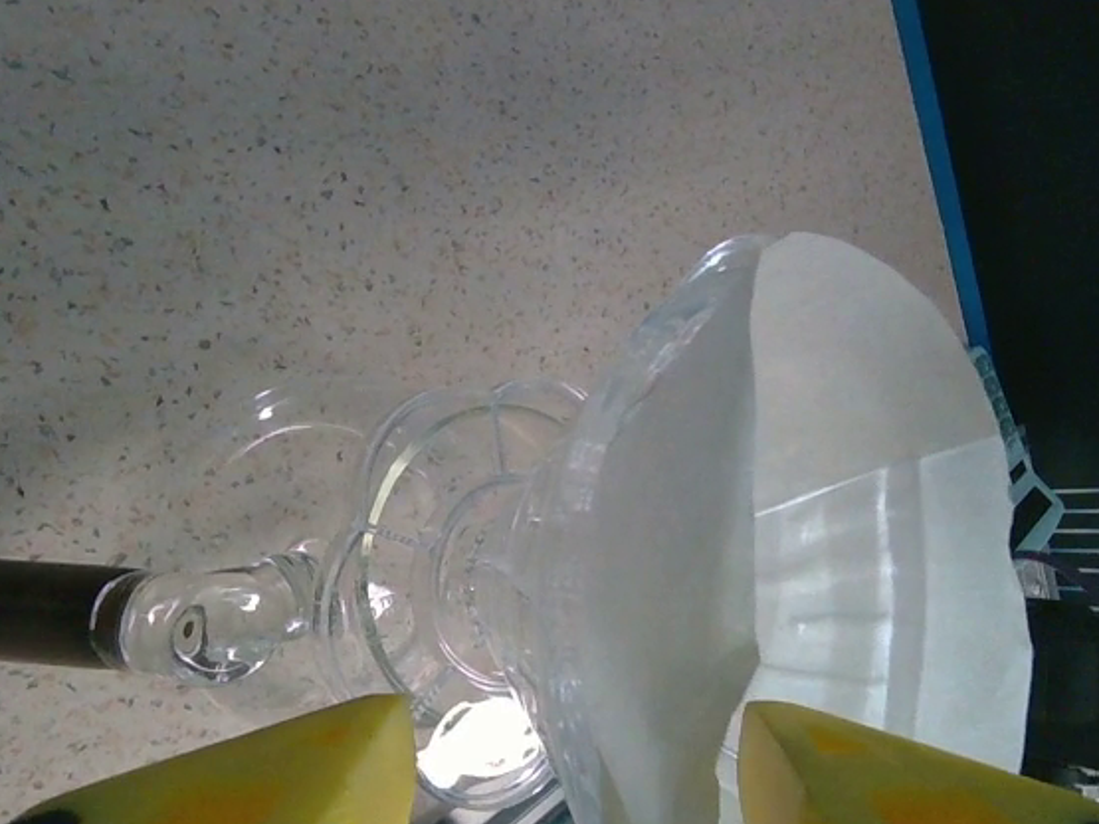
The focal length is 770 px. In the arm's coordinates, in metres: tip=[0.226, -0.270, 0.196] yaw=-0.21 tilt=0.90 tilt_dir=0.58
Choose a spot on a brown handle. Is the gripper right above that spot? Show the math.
Brown handle: pixel (16, 611)
Going straight down, the gripper lands at: (574, 739)
Error right in the picture ≈ -0.046 m
Error up in the picture ≈ 0.010 m
Picture right, in the arm's axes = (cos(yaw), sin(yaw)) = (cos(-0.21), sin(-0.21)) = (0.978, -0.208)
Picture up, in the arm's axes = (-sin(yaw), cos(yaw)) = (0.208, 0.978)
Move = error right · picture right + error up · picture up = -0.046 · (0.978, -0.208) + 0.010 · (0.208, 0.978) = (-0.043, 0.019) m
New position = tip + move = (0.226, -0.270) + (-0.043, 0.019) = (0.183, -0.251) m
Length of the move = √((-0.043)² + 0.019²) = 0.047 m
Lined up (within 0.02 m)? 0.047 ≥ 0.02, so no
